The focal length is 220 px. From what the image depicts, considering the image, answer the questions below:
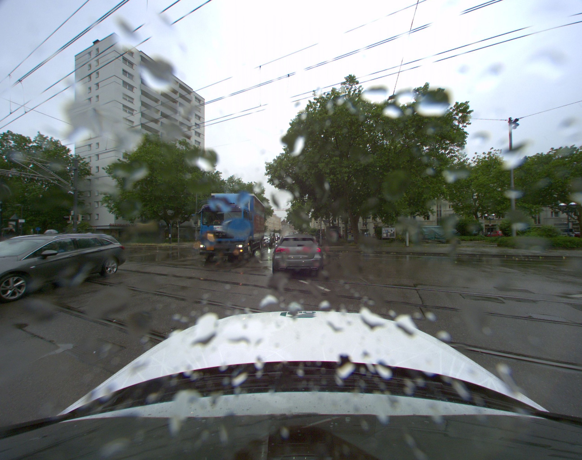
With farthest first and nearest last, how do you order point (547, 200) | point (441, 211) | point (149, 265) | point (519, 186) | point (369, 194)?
1. point (441, 211)
2. point (547, 200)
3. point (519, 186)
4. point (369, 194)
5. point (149, 265)

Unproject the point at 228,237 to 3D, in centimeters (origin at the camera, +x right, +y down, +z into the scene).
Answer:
(-335, 41, 1097)

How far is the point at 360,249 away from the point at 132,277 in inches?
648

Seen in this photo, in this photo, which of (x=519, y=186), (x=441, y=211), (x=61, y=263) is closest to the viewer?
(x=61, y=263)

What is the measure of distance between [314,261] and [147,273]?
246 inches

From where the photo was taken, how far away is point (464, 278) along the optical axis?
6.79 meters

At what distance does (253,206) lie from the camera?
13380mm

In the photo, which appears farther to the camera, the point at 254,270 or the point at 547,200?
the point at 547,200

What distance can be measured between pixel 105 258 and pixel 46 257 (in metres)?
1.79

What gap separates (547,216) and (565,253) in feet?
205

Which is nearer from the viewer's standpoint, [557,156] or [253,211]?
[253,211]

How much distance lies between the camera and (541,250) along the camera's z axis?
55.4 feet

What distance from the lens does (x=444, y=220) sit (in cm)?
6503

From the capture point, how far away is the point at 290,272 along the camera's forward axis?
22.8 feet

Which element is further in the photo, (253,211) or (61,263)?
(253,211)

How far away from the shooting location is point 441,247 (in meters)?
20.4

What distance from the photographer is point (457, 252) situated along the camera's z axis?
16509 millimetres

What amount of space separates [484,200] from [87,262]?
50978mm

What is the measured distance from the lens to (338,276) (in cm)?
691

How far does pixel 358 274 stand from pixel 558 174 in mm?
52597

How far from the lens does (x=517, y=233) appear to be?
68.4ft

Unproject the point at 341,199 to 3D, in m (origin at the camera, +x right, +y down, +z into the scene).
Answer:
(8.54, -5.31, 40.37)

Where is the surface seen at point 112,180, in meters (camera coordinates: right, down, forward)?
(-40.45, -10.50, 48.31)
